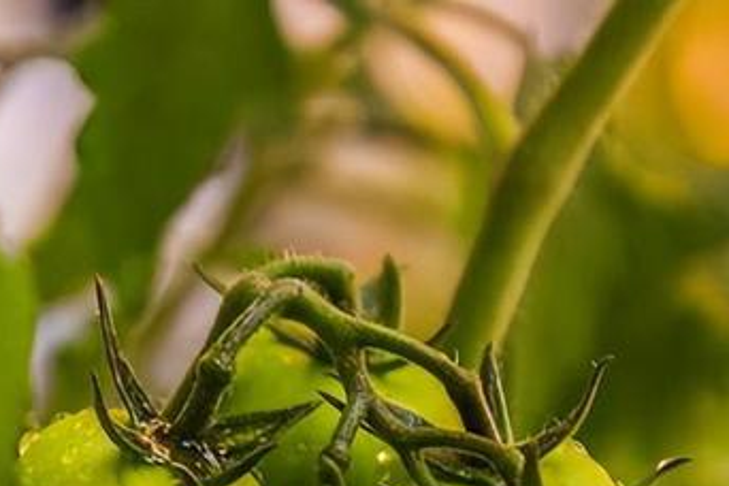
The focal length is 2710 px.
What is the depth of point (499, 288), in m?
0.505
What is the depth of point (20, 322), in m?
0.346
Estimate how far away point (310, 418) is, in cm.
42.2
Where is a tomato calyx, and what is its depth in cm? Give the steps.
Location: (163, 435)
Opposite edges: (90, 376), (258, 461)
Size in the image = sqrt((258 - 90)**2 + (461 - 376)**2) = 188 px
Physical size ~ 2.9 cm
Depth = focal length * physical size / size in the image = 2710 * 2.9 / 188 = 41.8 cm
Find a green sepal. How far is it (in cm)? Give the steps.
Location: (120, 363)
Opposite edges: (94, 278), (141, 423)
Size in the image = sqrt((141 - 94)**2 + (423 - 278)**2) = 152 px
Physical size ~ 2.4 cm
Depth = focal length * physical size / size in the image = 2710 * 2.4 / 152 = 42.8 cm
